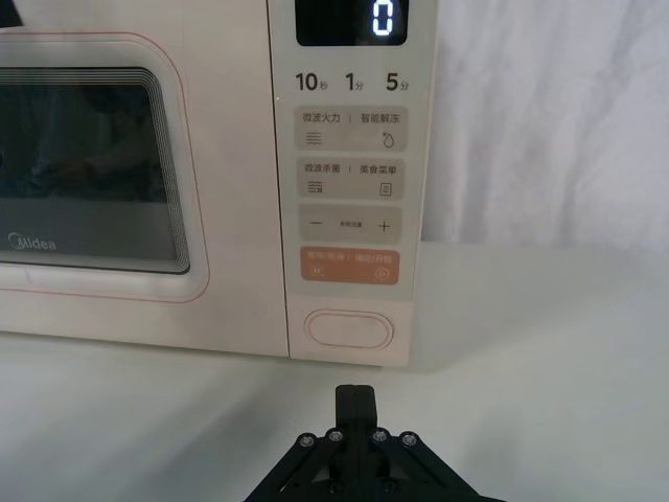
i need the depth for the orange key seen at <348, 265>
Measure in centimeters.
Roughly 24.3 cm
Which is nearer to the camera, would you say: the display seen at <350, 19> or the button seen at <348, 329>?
The display
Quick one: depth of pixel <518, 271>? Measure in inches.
Roughly 16.7 in
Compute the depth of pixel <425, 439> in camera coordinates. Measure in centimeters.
Roughly 23.8 cm
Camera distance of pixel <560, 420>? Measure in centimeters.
Roughly 25.1 cm
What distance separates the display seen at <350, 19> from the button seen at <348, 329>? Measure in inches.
Roughly 6.8 in
